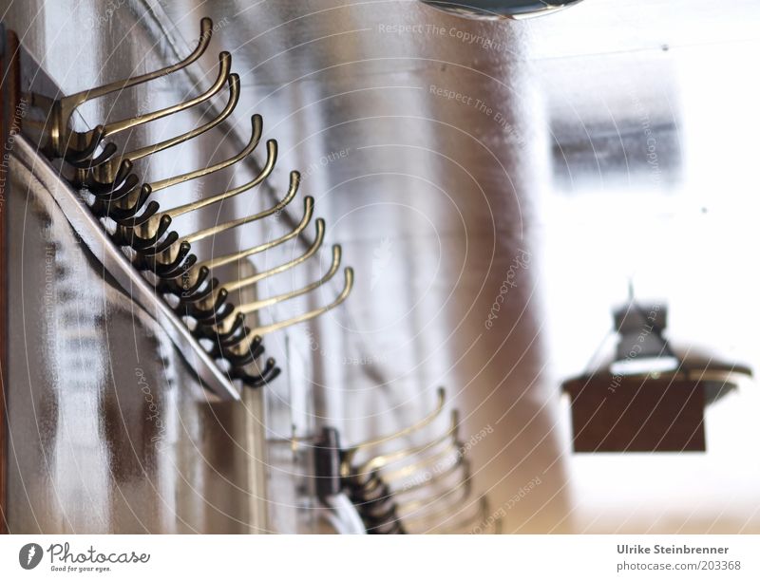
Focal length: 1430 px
**Question:** How far apart are the metal strip near (121, 266) and the curved metal hook near (123, 84) in real space, point to point? Report lengths in m. Reply in plain English.
**Answer:** The Euclidean distance from the metal strip near (121, 266) to the curved metal hook near (123, 84) measures 0.19 m.

**Question:** From the camera, how far is the curved metal hook near (123, 84)? Report lengths in m. Reply in plain English.
**Answer:** The distance from the camera to the curved metal hook near (123, 84) is 1.40 m.

